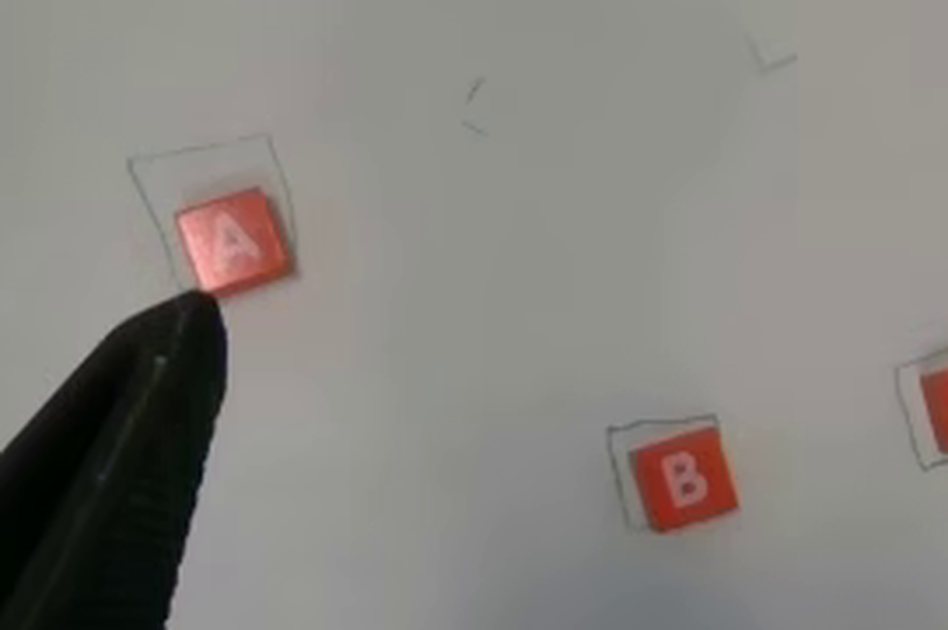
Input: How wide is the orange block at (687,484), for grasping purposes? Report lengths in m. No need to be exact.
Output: 0.03 m
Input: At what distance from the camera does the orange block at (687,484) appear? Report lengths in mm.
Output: 388 mm
